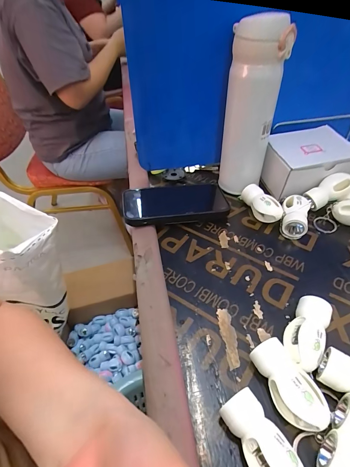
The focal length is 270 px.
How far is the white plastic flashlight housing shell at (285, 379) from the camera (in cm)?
21.7
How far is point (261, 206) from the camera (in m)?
0.368
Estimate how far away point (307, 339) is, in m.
0.233
